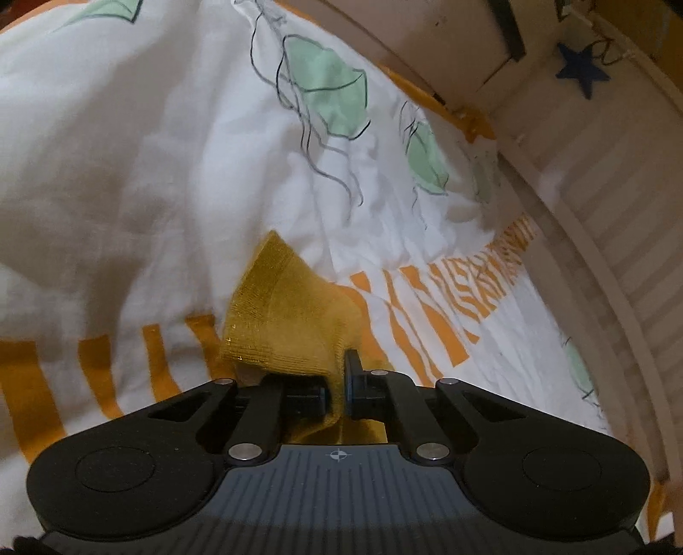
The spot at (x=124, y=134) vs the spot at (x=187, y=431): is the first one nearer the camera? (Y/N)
N
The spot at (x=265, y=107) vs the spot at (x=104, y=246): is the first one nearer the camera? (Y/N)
N
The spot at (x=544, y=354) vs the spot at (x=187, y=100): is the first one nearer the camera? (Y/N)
N
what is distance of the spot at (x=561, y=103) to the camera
774 mm
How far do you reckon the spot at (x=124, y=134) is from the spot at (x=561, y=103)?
1261 mm
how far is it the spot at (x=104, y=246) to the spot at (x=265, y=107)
126 mm
